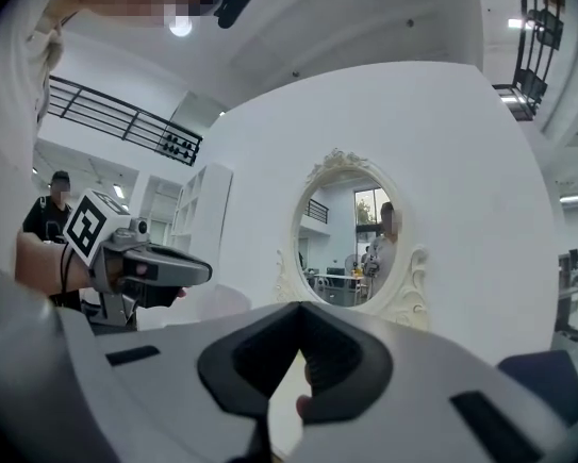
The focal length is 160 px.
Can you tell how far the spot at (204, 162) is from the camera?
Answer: 2184 mm
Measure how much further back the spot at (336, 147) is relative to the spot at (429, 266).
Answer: 283 mm
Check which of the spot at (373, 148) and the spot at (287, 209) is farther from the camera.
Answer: the spot at (287, 209)
